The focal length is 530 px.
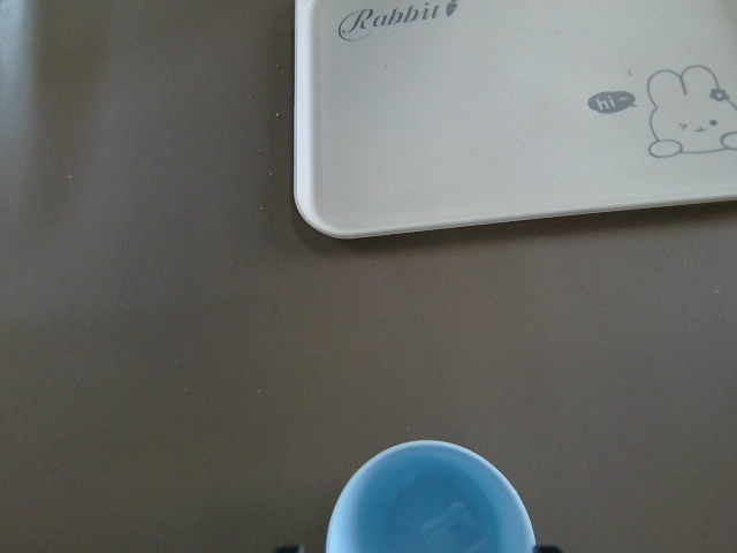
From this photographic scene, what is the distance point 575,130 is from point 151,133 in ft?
0.953

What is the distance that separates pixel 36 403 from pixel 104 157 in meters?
0.173

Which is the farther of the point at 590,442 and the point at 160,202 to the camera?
the point at 160,202

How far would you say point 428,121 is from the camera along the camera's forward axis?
35.3cm

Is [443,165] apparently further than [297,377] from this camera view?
Yes

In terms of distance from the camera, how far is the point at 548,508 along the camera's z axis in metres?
0.268

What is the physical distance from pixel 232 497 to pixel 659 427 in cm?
22.9

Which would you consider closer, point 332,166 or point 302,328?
point 302,328

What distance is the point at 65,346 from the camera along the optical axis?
33.6 centimetres

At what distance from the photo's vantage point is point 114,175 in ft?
1.228

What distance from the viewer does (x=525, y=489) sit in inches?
10.72

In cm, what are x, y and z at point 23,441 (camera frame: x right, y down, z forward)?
(-20.8, 10.0, 31.8)

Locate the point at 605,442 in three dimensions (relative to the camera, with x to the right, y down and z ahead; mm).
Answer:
(121, 87, 274)

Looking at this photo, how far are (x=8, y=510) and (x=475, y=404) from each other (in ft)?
0.898

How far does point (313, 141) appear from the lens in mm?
359

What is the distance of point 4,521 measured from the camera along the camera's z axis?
0.996 ft

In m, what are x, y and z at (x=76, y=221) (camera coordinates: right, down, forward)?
(-0.202, -0.037, 0.366)

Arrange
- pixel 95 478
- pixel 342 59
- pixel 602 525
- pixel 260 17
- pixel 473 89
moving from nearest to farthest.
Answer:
pixel 602 525, pixel 95 478, pixel 473 89, pixel 342 59, pixel 260 17

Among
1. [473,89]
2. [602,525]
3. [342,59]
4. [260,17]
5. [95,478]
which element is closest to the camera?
[602,525]

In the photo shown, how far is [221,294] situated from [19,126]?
22.6cm

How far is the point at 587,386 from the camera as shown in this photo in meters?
0.285

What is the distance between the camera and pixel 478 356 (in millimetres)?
298

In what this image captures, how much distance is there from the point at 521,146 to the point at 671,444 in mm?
189
